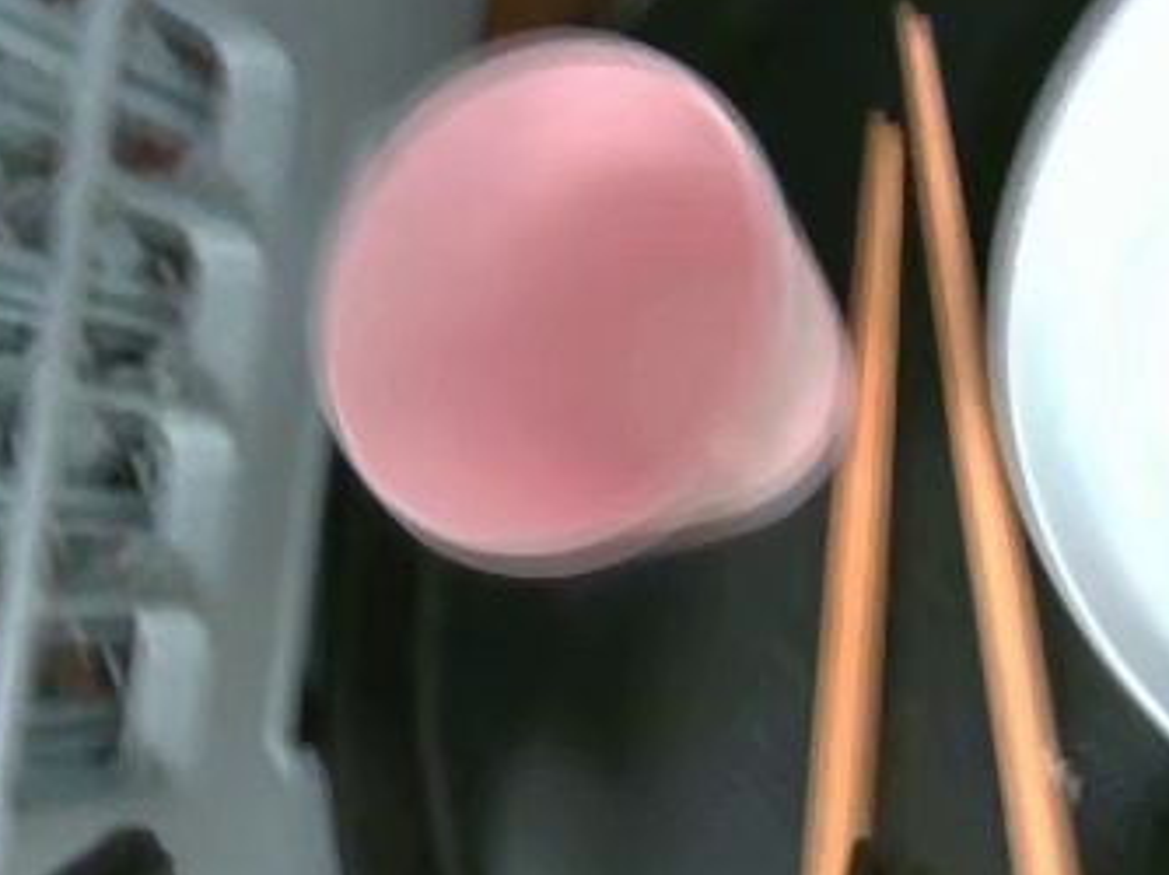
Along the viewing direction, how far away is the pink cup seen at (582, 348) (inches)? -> 6.7 in
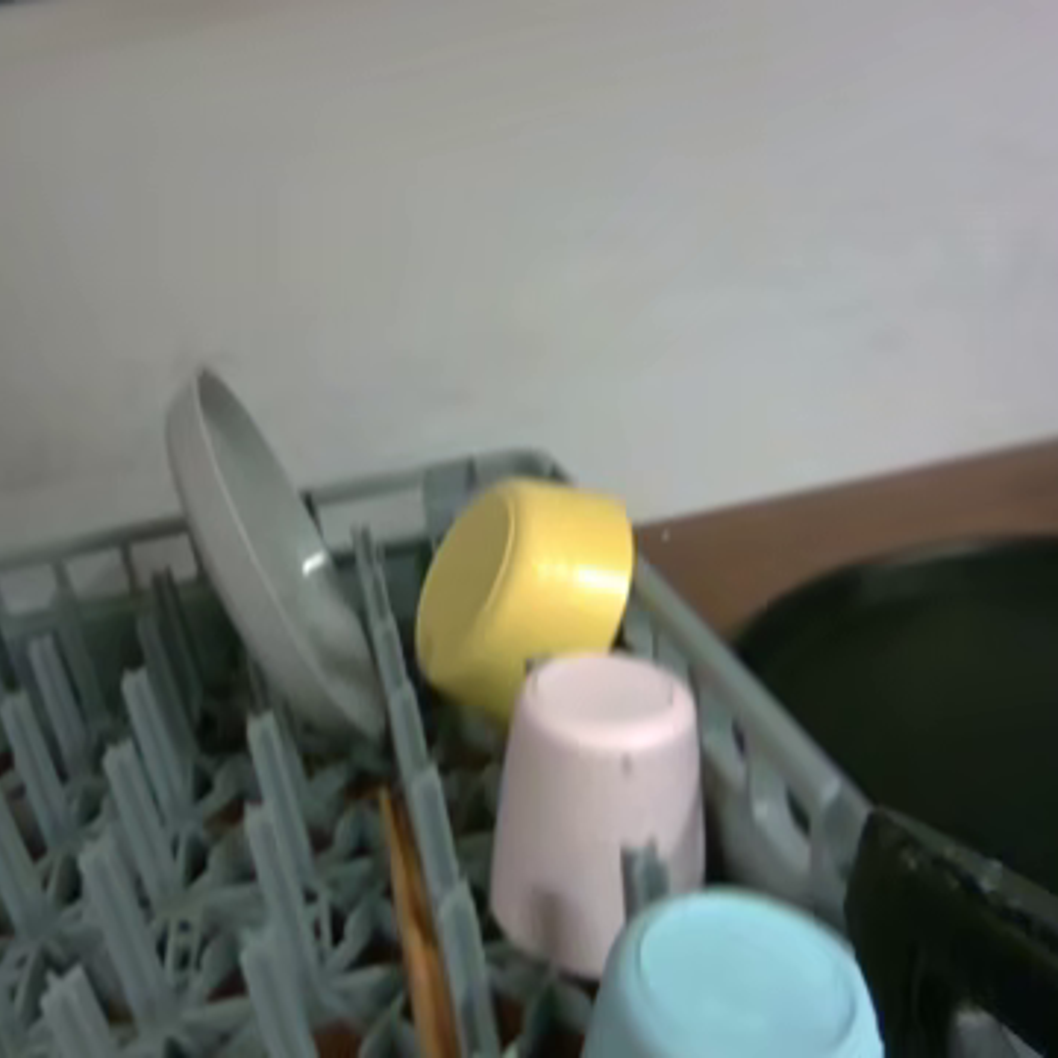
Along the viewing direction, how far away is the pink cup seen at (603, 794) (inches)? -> 11.3 in
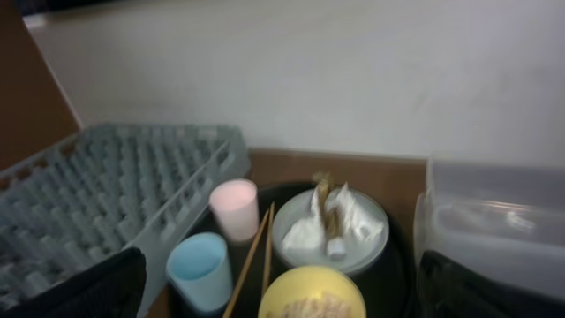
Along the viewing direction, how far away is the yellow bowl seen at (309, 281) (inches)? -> 14.9 in
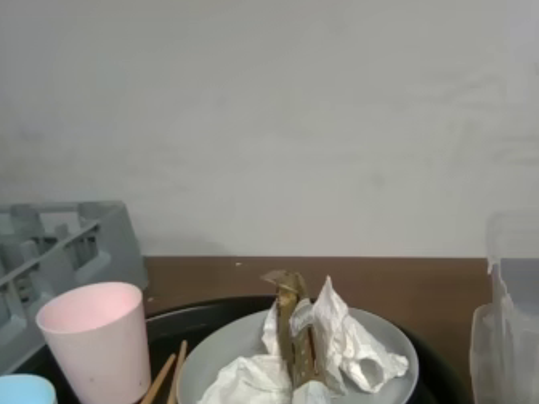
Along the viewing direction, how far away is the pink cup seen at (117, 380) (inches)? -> 15.4 in
